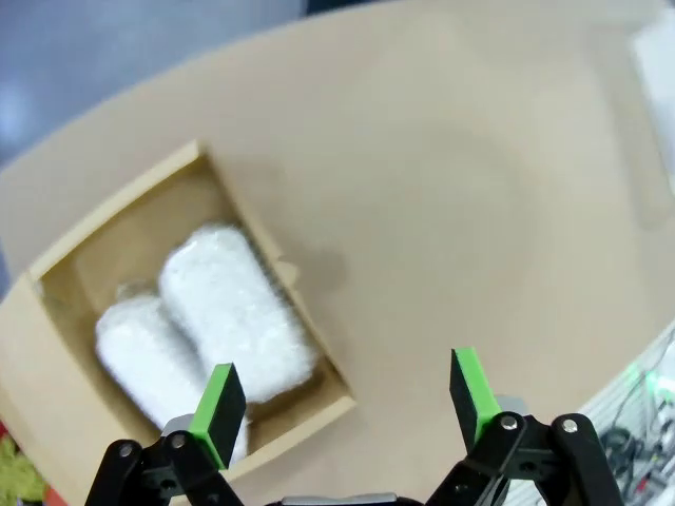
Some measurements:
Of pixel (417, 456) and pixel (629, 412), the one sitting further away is pixel (629, 412).
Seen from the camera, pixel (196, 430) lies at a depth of 3.9 inches.
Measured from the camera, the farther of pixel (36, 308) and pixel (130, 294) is pixel (130, 294).
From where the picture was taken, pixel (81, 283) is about 12.6 inches away.
